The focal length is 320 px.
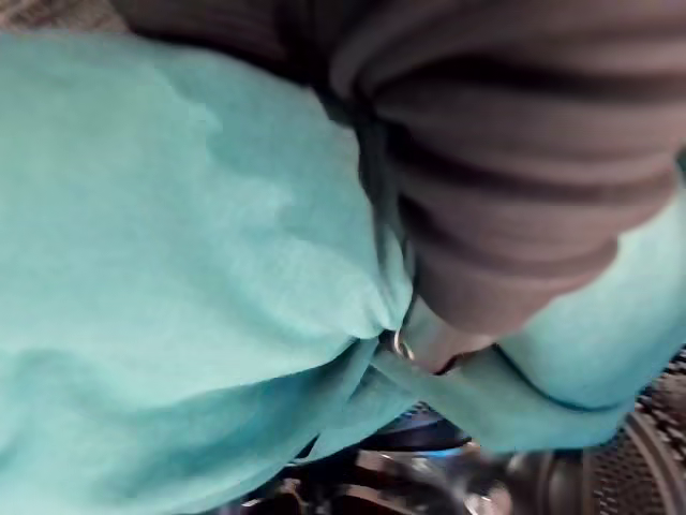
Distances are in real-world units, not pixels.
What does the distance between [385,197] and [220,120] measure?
0.034 metres

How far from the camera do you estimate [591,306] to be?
0.062m

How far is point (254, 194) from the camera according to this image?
6.3 cm

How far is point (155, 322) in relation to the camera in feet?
0.207

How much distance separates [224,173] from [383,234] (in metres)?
0.033

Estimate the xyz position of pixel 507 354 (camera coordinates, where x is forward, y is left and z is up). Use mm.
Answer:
(78, -38, -21)

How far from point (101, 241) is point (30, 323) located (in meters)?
0.019

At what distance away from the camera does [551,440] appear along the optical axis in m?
0.077

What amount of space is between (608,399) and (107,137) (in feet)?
0.378

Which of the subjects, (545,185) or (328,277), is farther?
(328,277)

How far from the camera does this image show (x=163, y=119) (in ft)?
0.189

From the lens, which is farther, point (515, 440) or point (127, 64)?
point (515, 440)

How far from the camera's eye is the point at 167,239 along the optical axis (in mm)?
62

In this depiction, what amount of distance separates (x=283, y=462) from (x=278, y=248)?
5.9 centimetres

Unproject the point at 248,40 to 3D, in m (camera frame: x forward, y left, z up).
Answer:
(0.055, 0.018, 0.039)

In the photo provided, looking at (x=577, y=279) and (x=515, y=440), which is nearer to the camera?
(x=577, y=279)

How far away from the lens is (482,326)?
66 mm

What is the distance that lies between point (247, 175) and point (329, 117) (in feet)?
0.063

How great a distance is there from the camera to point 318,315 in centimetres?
7.0

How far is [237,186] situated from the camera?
0.204ft

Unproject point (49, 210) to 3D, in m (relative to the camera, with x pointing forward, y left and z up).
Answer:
(0.055, 0.051, 0.010)
